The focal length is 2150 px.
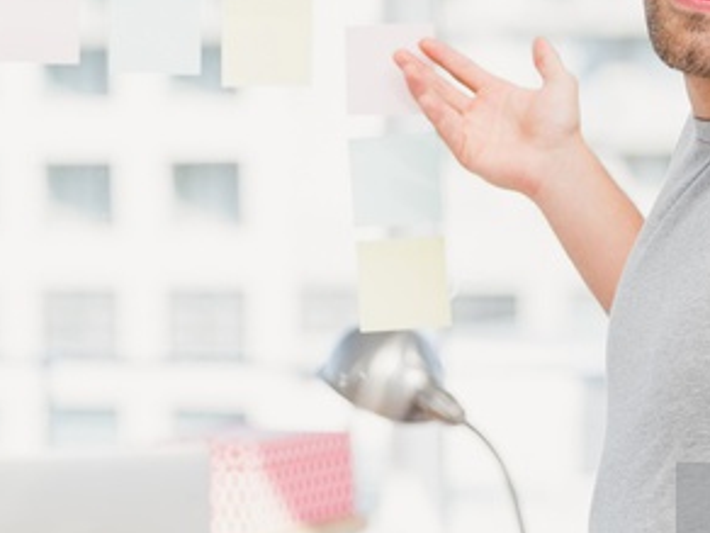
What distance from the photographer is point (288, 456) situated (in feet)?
13.8

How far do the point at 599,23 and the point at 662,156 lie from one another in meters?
0.33

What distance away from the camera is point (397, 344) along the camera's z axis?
2.90 meters

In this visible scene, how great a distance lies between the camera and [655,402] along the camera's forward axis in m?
1.80

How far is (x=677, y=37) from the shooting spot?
183cm

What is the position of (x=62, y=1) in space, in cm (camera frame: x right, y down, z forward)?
(-36, -33, 264)

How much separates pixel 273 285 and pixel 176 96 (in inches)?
19.7

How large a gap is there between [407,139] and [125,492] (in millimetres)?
630

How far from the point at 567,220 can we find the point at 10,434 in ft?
10.6

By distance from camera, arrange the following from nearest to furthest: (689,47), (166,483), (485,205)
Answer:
(689,47) → (166,483) → (485,205)

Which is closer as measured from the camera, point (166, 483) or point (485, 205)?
point (166, 483)

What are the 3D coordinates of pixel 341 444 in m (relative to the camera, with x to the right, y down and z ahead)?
(-0.03, 0.35, 4.31)

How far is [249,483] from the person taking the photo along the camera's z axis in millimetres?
4083

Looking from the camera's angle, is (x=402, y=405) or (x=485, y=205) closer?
(x=402, y=405)

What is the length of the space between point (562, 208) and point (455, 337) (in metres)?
2.66

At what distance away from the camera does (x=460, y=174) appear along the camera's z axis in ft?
15.6

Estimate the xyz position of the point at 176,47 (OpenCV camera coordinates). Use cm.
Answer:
(-22, -27, 261)

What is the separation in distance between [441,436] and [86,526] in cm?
206

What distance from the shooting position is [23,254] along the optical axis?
515cm

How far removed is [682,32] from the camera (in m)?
1.83

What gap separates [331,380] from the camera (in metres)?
2.88

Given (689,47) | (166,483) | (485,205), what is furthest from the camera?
(485,205)

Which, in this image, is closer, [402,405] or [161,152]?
[402,405]
